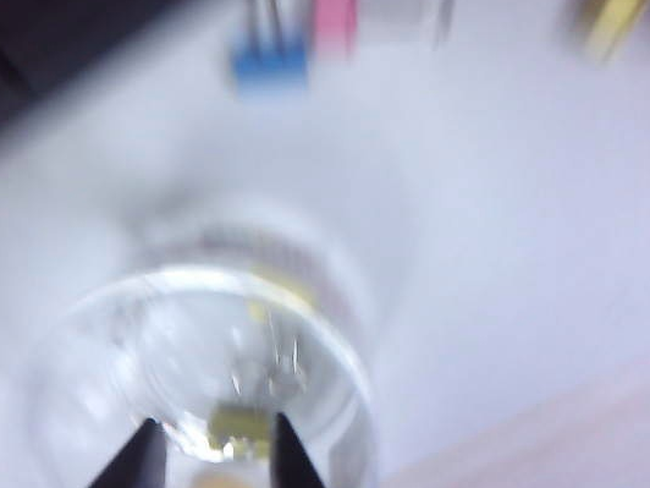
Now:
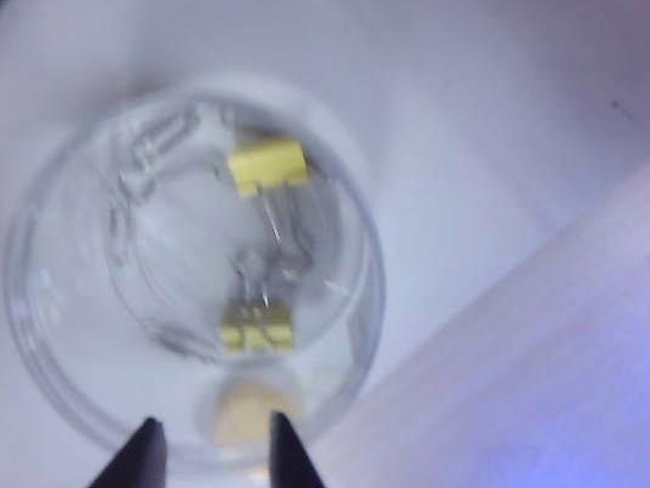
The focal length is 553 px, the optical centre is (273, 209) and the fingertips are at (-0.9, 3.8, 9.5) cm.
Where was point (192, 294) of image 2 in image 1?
[184, 388]
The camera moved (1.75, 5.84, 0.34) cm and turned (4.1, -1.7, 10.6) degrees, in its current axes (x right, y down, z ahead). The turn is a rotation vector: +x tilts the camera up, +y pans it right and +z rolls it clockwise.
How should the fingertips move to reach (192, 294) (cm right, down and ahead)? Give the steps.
In image 1: (184, 388)
Lens distortion: small
Corrected for the turn = (184, 388) rotated by (-4.1, 1.7, -10.6) degrees = (237, 444)
Disparity in y = 444 - 294 = 150 px
Pixels from centre = 444 - 209 = 235 px
Depth = (focal length × move down - pixels from centre × move ahead) / disparity = (553 × 5.84 - 235 × 0.34) / 150 = (3229.52 - 79.9) / 150 = 3149.62 / 150 = 21.0 cm
Right of the camera = (x - centre x) × depth / focal length = (192 - 273) × 21.0 / 553 = -3.1 cm
Down from the camera = (y - centre y) × depth / focal length = (294 - 209) × 21.0 / 553 = 3.2 cm
Offset = (right, down, depth) - fingertips = (-3.1, 3.2, 21.0) - (-0.9, 3.8, 9.5) = (-2.2, -0.6, 11.5) cm
Would the fingertips close on that exact spot? no
